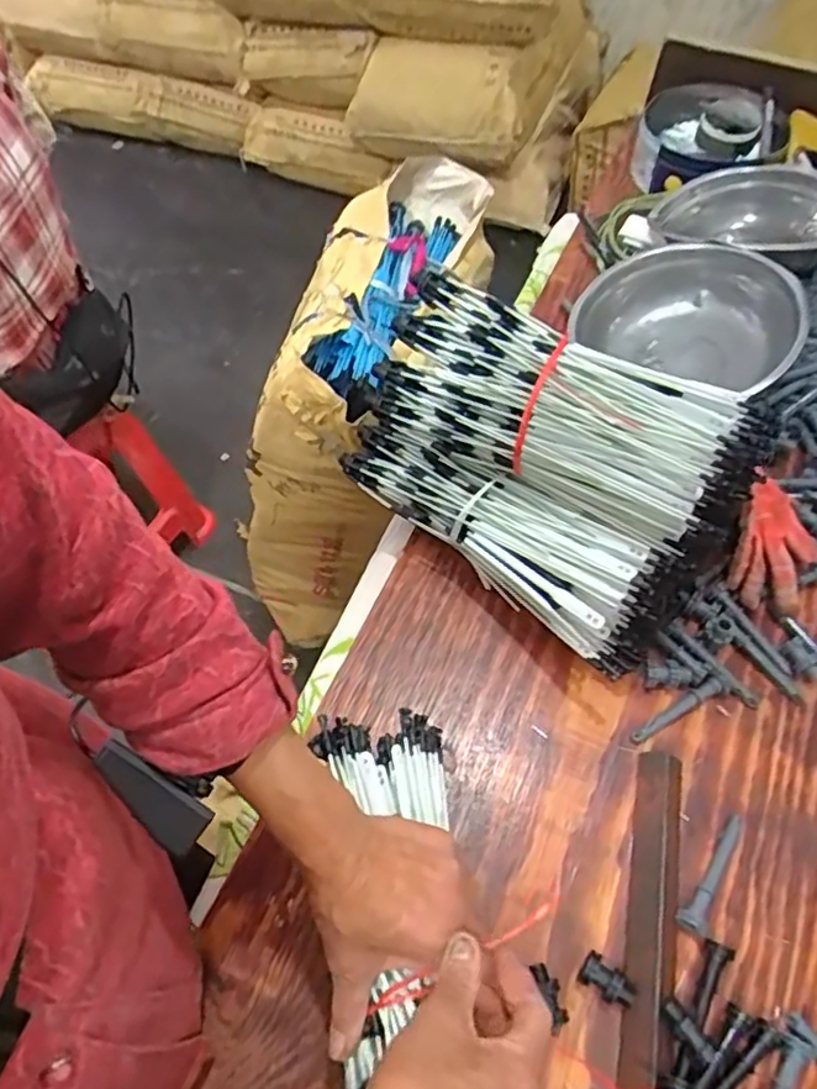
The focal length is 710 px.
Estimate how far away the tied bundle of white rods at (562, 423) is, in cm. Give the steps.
Opposite edges: (400, 326), (752, 475)
Actual size ≈ 31.8 cm
Apparent size = √((752 − 400)² + (475 − 326)²) = 382 px
Depth = focal length × actual size / apparent size = 710 × 31.8 / 382 = 59.1 cm
